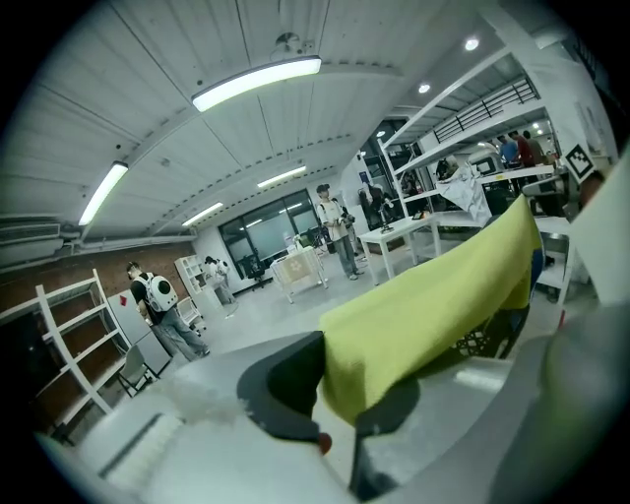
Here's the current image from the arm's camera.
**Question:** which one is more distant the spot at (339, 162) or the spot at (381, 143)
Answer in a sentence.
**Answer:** The spot at (339, 162), it's more distant.

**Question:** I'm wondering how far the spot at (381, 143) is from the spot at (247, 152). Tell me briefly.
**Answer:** About 7.1 feet.

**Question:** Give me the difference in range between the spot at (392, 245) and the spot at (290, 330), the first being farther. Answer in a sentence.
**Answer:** I'd say 4.5 feet.

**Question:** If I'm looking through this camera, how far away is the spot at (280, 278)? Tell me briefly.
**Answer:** Estimated at 7.8 feet.

